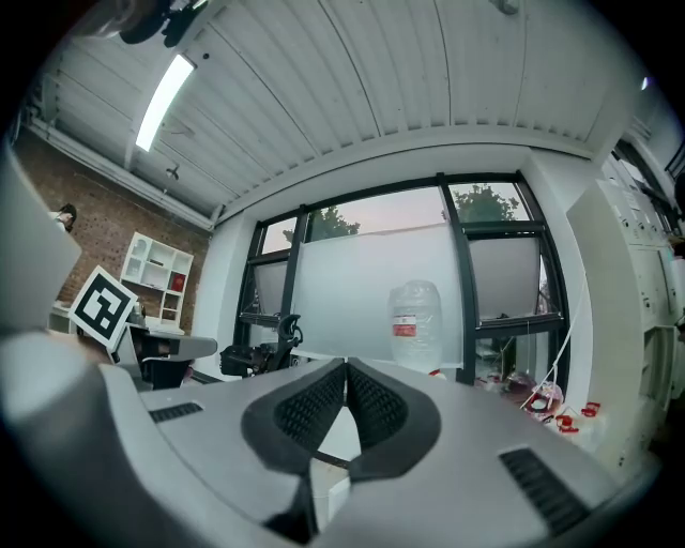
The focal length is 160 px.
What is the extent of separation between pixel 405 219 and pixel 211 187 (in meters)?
2.791

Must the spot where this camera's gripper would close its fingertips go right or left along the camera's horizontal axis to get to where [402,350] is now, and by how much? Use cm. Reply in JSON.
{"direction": "right", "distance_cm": 28.2}

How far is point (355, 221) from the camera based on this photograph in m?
1.684

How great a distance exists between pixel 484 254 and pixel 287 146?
221.7 cm

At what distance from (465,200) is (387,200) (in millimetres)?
777

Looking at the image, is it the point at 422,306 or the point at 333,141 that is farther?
the point at 333,141

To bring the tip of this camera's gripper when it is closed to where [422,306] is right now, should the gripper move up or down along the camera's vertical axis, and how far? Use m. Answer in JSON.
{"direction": "down", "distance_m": 0.077}

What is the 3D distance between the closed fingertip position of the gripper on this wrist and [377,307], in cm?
129.9

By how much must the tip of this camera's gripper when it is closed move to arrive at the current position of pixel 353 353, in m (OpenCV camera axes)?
(0.088, 0.616, 1.242)

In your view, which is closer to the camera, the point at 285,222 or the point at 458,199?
the point at 458,199

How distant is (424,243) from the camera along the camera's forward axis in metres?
1.303

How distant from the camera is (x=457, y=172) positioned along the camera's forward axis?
4.210ft

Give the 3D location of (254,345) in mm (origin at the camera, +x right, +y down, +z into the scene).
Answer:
(-1234, 917, 1945)

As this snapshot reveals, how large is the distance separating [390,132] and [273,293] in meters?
2.216

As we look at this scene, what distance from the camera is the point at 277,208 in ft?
6.766

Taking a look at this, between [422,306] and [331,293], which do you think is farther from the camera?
[331,293]

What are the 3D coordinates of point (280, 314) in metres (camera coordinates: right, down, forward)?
(-0.695, 0.395, 1.674)

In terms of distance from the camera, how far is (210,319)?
72.06 inches

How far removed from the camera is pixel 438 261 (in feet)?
4.007

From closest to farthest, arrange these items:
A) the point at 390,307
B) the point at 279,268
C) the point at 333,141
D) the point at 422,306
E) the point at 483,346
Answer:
the point at 422,306, the point at 390,307, the point at 483,346, the point at 333,141, the point at 279,268

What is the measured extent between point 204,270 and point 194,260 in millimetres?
266

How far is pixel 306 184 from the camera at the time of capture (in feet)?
5.516

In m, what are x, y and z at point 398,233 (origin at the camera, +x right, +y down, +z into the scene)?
(0.503, -0.411, 1.429)

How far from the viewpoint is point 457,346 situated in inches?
39.81

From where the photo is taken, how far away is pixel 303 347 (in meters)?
1.571

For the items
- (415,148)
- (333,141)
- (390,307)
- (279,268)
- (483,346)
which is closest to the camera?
(390,307)

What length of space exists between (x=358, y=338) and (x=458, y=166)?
1.944 meters
